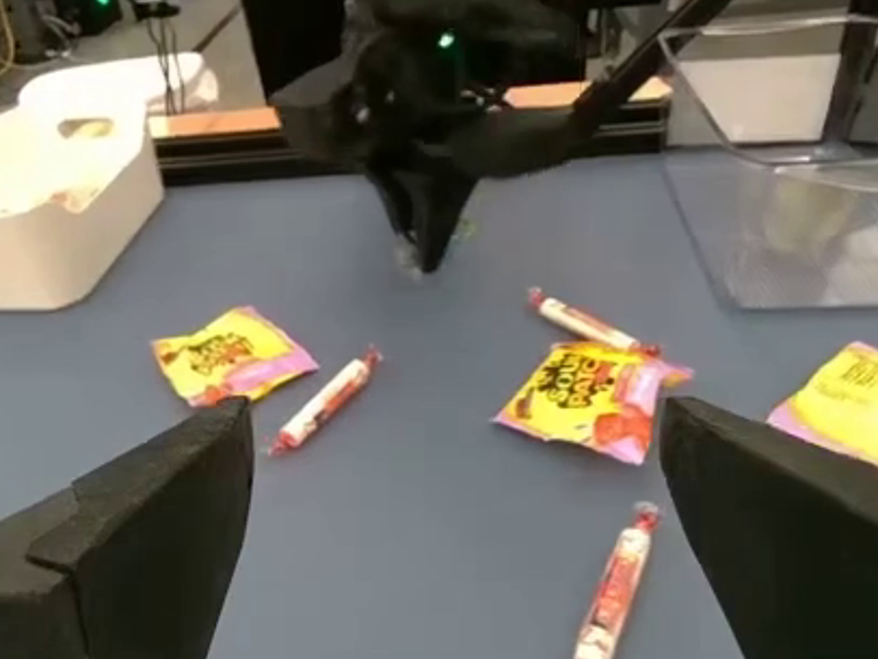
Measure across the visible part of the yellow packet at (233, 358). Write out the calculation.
True span ≈ 7.2 cm
Edge pixels: (173, 383), (287, 337)
Span in pixels = √((287 - 173)² + (383 - 337)²) = 123 px
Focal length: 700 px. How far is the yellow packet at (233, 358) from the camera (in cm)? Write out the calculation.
Depth = focal length · true span / span in pixels = 700 · 7.2 / 123 = 41.0 cm
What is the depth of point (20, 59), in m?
3.874
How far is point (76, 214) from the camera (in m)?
0.480
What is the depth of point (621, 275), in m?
0.447
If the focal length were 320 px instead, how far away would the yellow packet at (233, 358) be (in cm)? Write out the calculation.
Depth = focal length · true span / span in pixels = 320 · 7.2 / 123 = 18.7 cm
